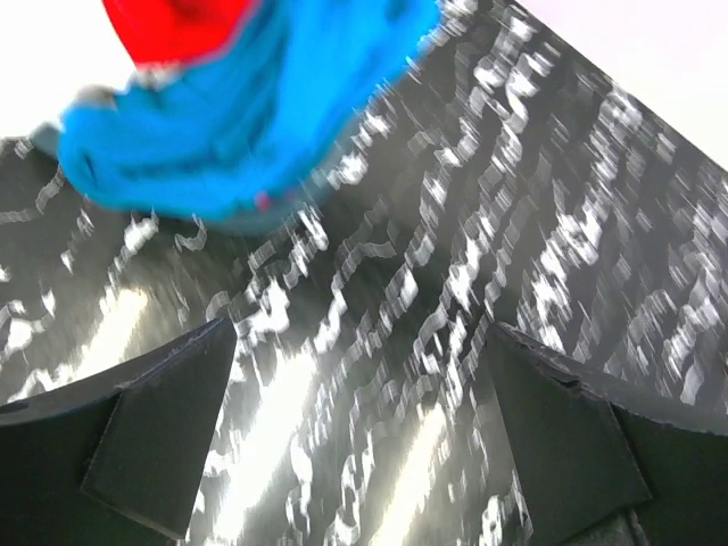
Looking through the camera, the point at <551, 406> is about 4.0 inches away.
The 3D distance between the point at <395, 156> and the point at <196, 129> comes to 8.3 inches.
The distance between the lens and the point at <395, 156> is 16.9 inches.
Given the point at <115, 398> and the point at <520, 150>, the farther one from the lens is the point at <520, 150>.
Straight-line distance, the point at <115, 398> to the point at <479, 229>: 16.5 inches.
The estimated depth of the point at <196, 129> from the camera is 10.5 inches.
